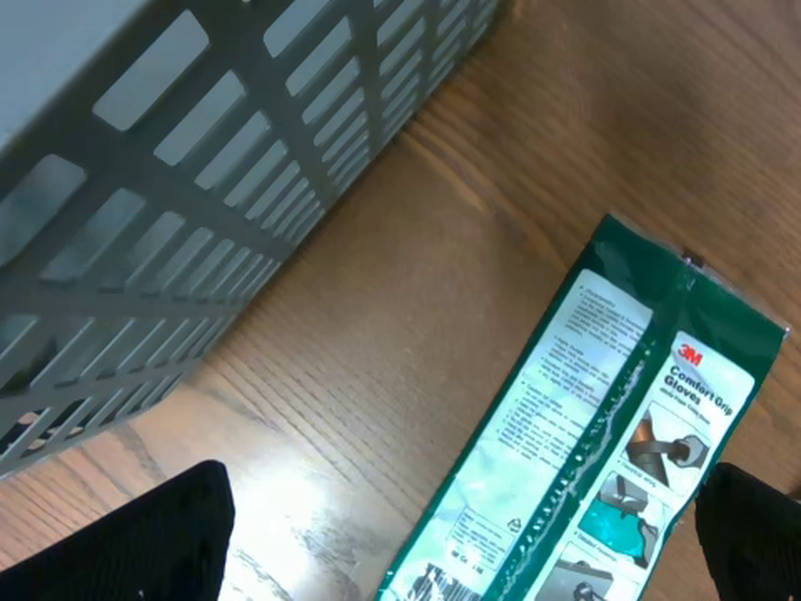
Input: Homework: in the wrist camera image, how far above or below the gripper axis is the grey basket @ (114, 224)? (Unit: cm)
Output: 3.3 cm up
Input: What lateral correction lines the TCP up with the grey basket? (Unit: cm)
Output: 8.1 cm left
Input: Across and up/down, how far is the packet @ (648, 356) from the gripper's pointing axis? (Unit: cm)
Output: 11.5 cm right and 10.3 cm down
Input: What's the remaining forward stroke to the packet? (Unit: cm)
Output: 21.2 cm
